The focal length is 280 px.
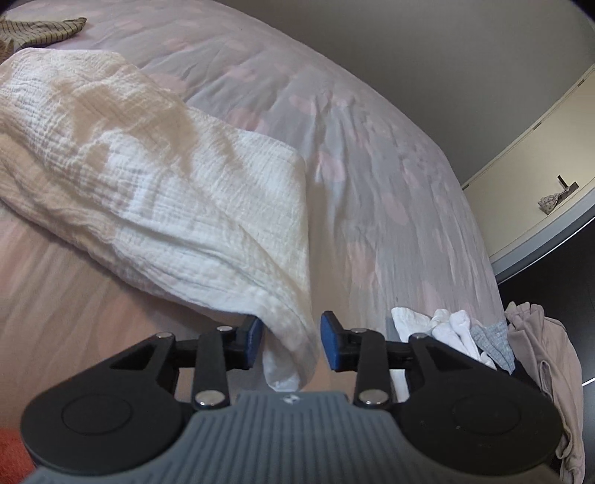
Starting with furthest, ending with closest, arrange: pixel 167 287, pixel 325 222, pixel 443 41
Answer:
1. pixel 443 41
2. pixel 325 222
3. pixel 167 287

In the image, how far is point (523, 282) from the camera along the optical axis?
4.297 ft

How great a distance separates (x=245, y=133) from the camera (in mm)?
340

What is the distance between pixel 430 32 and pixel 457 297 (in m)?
1.841

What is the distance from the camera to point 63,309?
0.156m

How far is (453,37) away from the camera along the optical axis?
123.9 cm

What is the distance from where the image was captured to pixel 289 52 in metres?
0.732

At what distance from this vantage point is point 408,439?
0.042 metres

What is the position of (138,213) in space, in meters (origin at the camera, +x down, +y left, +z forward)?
(-0.025, 0.103, 0.163)

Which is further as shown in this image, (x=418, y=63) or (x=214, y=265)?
(x=418, y=63)

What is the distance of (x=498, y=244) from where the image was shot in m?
1.567

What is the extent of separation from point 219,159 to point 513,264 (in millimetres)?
1877

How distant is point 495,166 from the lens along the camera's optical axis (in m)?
1.798

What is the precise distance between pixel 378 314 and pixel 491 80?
2.152 m

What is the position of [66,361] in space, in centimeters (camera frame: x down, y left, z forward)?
(8.1, 16.8, 14.2)

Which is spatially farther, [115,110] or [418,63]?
[418,63]

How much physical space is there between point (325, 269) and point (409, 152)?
63.3cm

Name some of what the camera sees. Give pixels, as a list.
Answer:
- beige garment (544, 350)
